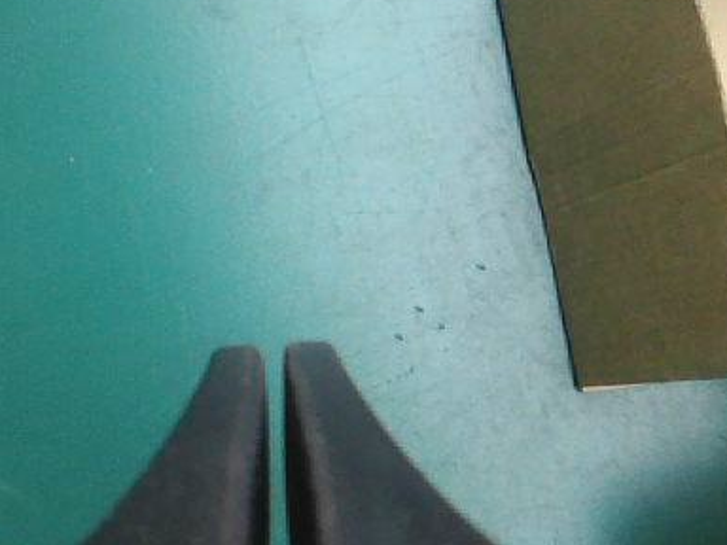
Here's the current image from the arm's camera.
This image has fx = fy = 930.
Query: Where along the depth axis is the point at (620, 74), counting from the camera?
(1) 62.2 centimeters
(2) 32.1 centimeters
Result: 2
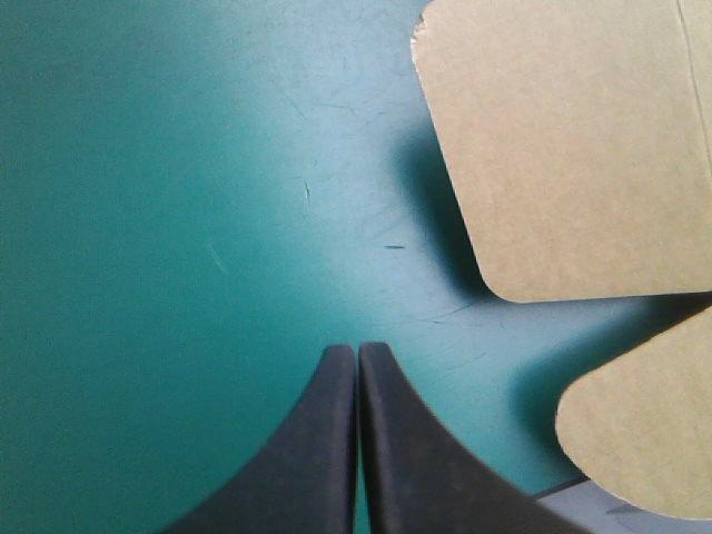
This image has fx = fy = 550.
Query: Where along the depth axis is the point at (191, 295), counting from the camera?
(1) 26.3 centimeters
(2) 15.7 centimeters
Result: 1
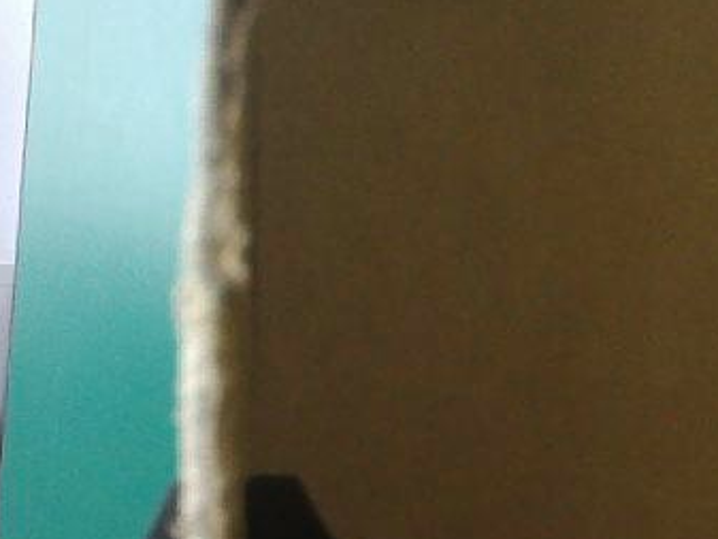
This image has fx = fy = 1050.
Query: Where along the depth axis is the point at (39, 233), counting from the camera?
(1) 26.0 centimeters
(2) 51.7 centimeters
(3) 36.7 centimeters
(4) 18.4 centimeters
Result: 2
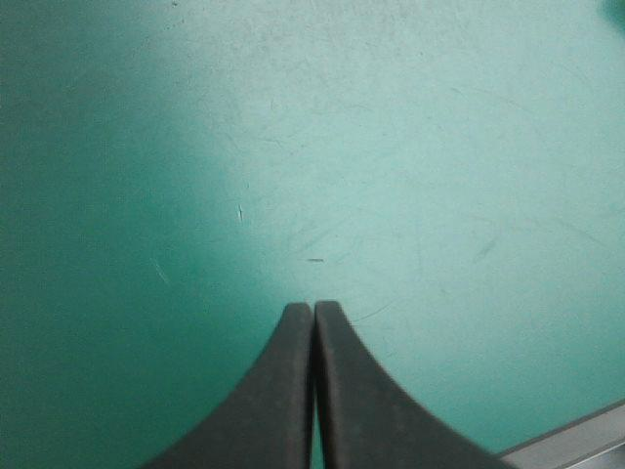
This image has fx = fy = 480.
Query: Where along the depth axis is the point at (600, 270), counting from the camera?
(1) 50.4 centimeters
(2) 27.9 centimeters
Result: 2
